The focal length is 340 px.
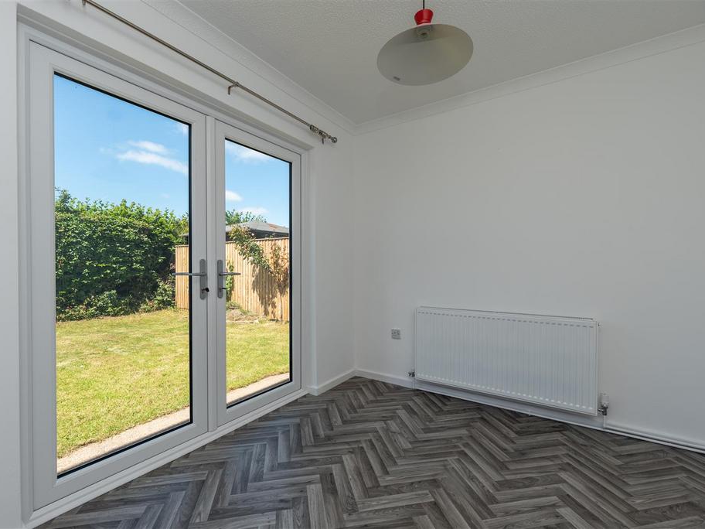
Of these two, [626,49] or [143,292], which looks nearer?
[143,292]

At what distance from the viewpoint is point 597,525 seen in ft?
5.33

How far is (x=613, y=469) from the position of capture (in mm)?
2059

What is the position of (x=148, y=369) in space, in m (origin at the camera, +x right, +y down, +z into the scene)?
(-1.24, 0.64, 2.03)

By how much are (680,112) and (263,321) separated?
10.8 feet

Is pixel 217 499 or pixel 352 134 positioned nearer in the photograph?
pixel 217 499

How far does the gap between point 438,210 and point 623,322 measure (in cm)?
163

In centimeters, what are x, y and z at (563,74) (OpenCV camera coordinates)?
(161, -145, 264)

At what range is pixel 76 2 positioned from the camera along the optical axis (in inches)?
61.8

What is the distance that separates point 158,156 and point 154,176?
134mm

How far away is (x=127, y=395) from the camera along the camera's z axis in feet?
6.34

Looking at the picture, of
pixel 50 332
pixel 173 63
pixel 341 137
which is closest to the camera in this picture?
pixel 50 332

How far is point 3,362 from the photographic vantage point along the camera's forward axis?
1356 millimetres

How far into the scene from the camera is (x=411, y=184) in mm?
3364

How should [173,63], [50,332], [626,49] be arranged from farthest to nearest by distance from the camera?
[626,49], [173,63], [50,332]

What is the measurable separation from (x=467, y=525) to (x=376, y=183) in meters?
2.87

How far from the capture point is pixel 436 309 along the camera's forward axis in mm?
3133

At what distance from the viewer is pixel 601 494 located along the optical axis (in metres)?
1.84

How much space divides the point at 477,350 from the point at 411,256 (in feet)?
3.43

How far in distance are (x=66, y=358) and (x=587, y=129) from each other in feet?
11.9

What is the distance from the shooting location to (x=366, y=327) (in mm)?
3658

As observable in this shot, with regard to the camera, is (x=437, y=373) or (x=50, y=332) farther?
(x=437, y=373)

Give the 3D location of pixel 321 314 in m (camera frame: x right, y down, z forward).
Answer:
(-0.30, 0.48, 3.24)
